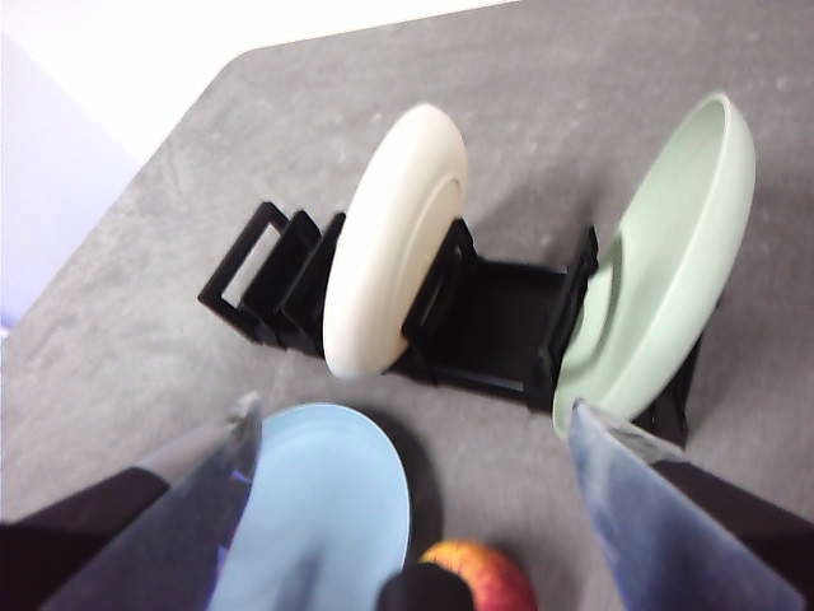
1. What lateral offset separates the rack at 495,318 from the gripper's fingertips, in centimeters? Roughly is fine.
6 centimeters right
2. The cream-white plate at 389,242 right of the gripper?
No
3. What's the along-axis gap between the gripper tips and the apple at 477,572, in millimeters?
Around 113 millimeters
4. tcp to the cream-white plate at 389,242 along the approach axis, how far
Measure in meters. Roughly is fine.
Around 0.20 meters
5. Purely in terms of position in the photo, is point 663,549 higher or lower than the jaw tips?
Lower
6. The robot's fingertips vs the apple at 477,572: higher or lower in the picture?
Higher
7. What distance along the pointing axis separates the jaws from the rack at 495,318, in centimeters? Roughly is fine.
Around 31 centimeters
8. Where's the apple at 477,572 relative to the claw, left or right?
Right
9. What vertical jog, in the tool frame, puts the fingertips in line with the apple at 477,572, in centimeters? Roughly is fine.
17 centimeters down
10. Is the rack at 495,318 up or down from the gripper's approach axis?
Down
